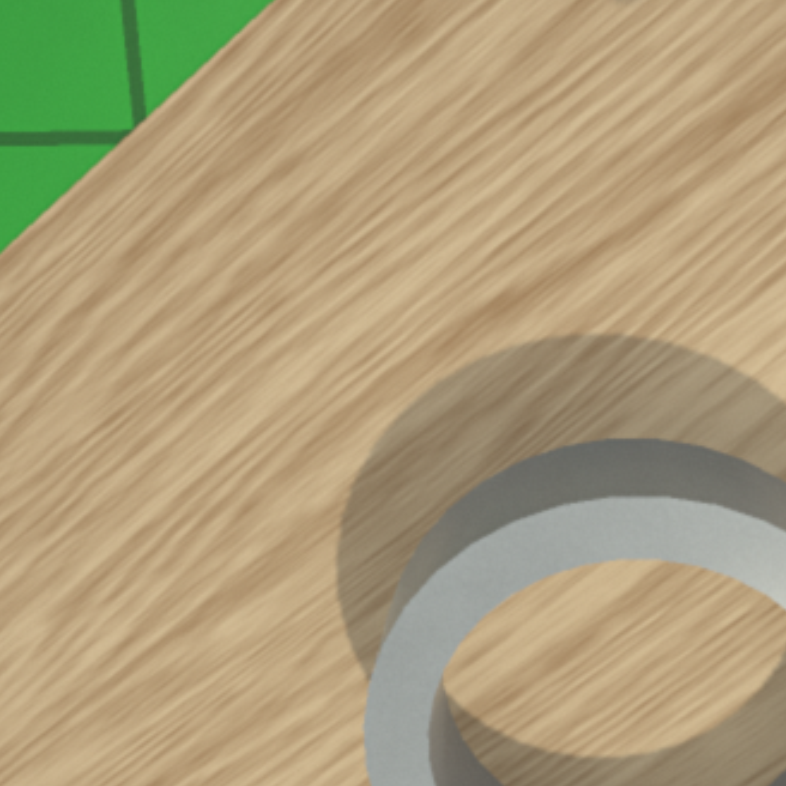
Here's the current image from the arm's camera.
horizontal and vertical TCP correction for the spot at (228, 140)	3.7 cm to the left, 4.5 cm up
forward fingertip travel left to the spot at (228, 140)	8.4 cm
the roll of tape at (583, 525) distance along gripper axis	5.7 cm
